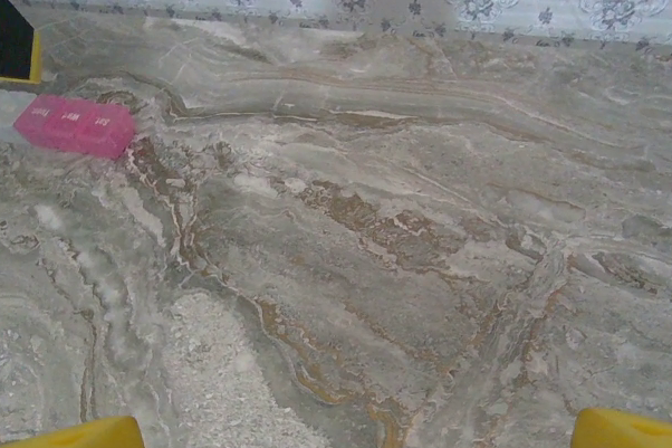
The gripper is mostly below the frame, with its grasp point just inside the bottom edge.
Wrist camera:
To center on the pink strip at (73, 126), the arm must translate left.
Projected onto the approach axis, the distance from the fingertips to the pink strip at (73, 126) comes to 11.3 inches.
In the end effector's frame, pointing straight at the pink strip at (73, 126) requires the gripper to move up.
